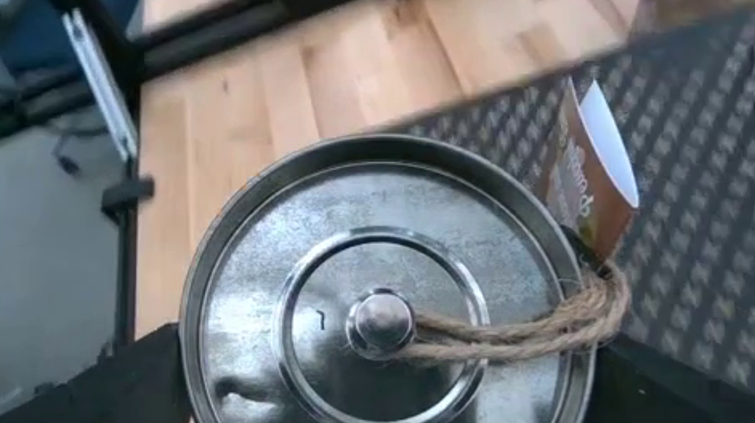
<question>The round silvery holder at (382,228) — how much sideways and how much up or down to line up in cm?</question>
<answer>Move 0.2 centimetres to the right and 2.4 centimetres up to align with the round silvery holder.</answer>
